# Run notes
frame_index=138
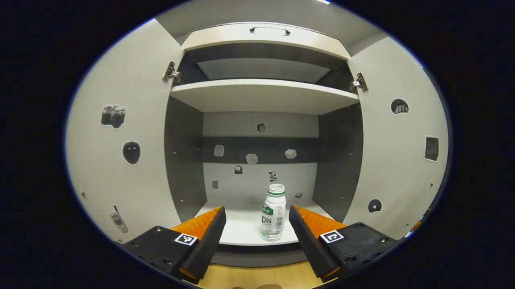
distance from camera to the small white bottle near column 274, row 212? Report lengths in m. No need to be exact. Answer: Approx. 0.25 m.
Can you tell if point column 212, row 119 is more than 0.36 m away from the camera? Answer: Yes.
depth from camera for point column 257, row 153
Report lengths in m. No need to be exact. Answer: Approx. 0.51 m.
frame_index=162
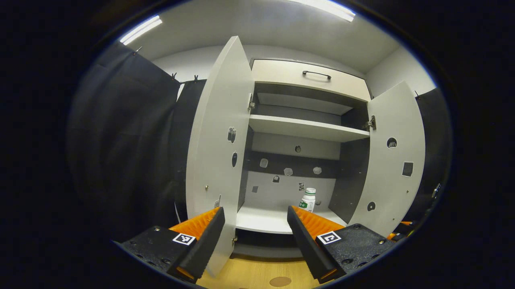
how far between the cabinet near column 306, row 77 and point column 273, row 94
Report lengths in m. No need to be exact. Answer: Approx. 0.17 m.
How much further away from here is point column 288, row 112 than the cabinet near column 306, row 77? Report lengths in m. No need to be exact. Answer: Approx. 0.26 m.
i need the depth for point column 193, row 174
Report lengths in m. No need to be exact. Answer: Approx. 0.15 m.
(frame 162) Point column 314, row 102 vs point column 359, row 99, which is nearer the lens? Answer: Point column 359, row 99.
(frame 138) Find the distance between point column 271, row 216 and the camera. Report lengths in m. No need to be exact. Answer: Approx. 0.25 m.
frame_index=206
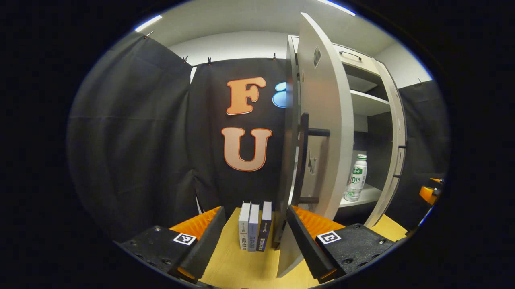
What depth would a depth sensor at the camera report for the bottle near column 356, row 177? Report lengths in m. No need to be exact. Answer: Approx. 0.35 m.
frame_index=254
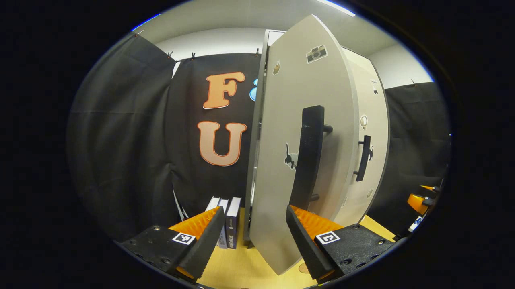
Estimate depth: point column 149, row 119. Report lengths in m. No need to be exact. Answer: Approx. 0.55 m.
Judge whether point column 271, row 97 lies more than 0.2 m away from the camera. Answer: Yes.
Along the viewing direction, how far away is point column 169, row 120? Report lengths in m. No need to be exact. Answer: Approx. 0.68 m.
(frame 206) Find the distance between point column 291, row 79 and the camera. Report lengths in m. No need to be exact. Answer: Approx. 0.35 m.
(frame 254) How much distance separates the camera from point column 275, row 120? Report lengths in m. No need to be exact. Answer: Approx. 0.27 m.
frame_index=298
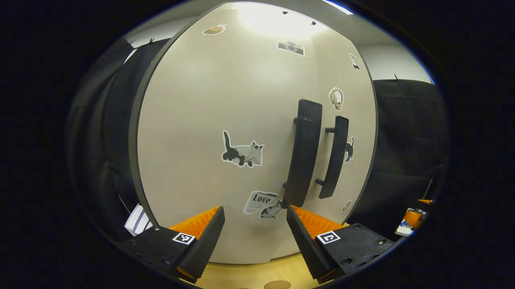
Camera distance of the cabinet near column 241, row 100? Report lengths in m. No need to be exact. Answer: Approx. 0.14 m.
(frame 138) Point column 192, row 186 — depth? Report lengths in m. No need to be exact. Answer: Approx. 0.38 m.
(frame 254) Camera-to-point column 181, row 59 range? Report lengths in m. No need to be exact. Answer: Approx. 0.68 m.
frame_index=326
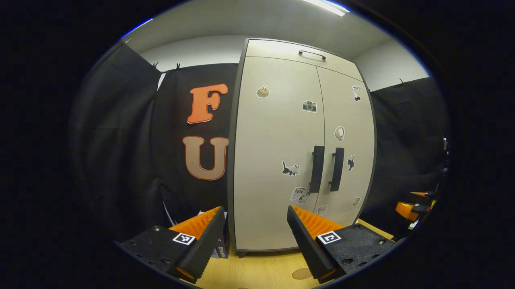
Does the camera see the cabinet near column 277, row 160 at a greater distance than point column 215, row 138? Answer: No.
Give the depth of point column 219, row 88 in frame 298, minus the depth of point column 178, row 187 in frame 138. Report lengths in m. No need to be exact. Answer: -0.15 m.
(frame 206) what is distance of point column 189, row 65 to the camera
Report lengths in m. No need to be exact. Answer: Approx. 0.71 m.
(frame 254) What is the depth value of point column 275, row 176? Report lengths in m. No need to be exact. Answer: Approx. 0.26 m.
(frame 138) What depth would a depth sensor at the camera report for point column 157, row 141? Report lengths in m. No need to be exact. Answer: Approx. 0.20 m.
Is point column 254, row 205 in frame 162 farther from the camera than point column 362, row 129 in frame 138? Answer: Yes.
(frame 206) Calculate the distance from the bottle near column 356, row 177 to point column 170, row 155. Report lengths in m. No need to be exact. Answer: Approx. 0.90 m.
